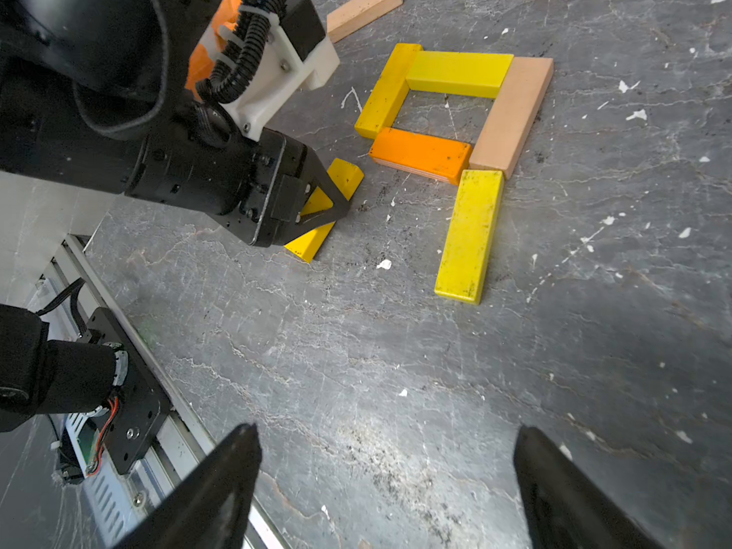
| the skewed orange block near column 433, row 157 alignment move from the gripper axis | right 1.2 inches, then up 1.1 inches |
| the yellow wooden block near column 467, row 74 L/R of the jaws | right |
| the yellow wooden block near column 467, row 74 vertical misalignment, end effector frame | up 3.3 inches |
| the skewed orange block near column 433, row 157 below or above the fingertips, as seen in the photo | above |
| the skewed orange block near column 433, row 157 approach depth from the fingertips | 8.2 inches |
